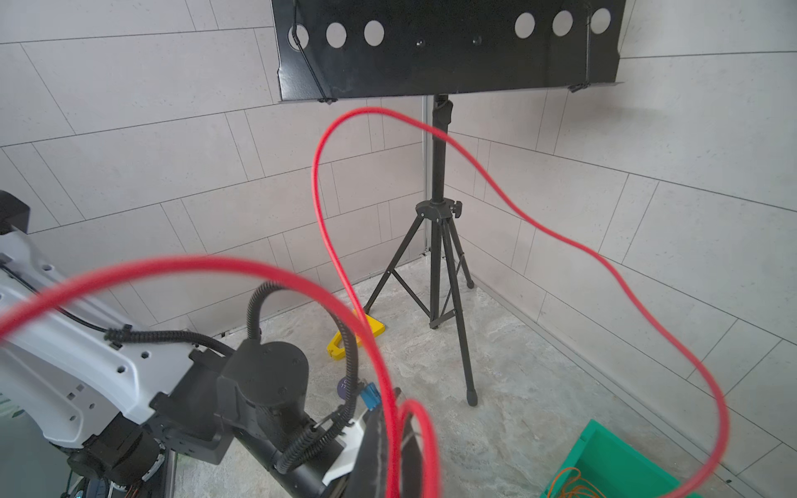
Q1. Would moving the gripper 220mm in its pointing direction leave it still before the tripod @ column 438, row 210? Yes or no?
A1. yes

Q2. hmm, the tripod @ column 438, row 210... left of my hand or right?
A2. right

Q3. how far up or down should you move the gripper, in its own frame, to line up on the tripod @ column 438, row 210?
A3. down 45mm

